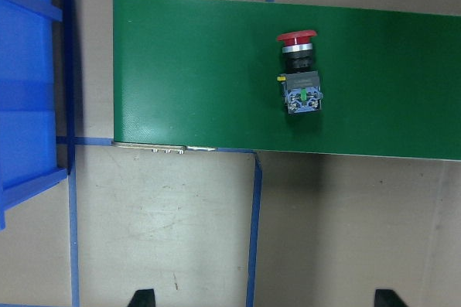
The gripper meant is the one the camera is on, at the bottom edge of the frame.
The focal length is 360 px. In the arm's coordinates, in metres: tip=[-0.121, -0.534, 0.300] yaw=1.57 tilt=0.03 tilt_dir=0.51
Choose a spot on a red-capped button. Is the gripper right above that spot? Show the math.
Red-capped button: pixel (295, 38)
Where the gripper would land: (248, 179)
Gap right in the image: about 0.048 m
Gap up in the image: about 0.157 m
Image right, in the arm's axes = (cos(yaw), sin(yaw)) = (cos(1.57), sin(1.57)) = (0.001, 1.000)
Image up, in the arm's axes = (-sin(yaw), cos(yaw)) = (-1.000, 0.001)
Move = gap right * image right + gap up * image up = 0.048 * (0.001, 1.000) + 0.157 * (-1.000, 0.001) = (-0.157, 0.048) m
New position = tip + move = (-0.121, -0.534) + (-0.157, 0.048) = (-0.278, -0.486) m
Distance to move = sqrt((-0.157)^2 + 0.048^2) = 0.164 m
Lined up (within 0.02 m)? 0.164 >= 0.02, so no
